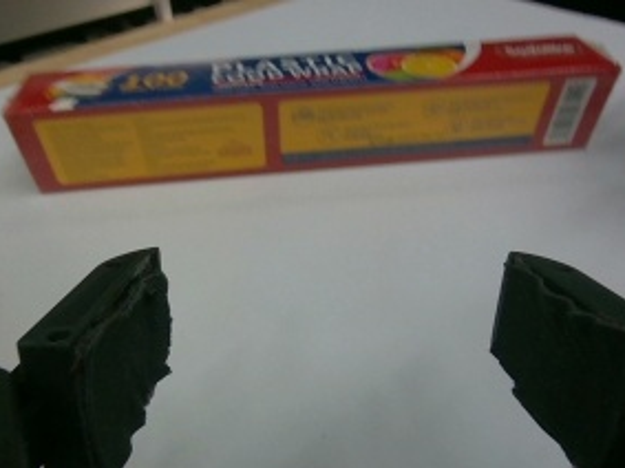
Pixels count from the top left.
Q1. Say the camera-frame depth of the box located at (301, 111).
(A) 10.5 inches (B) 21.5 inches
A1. A

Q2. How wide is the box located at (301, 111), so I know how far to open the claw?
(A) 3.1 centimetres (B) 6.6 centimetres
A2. B

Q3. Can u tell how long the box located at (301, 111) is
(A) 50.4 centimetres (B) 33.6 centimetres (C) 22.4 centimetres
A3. B

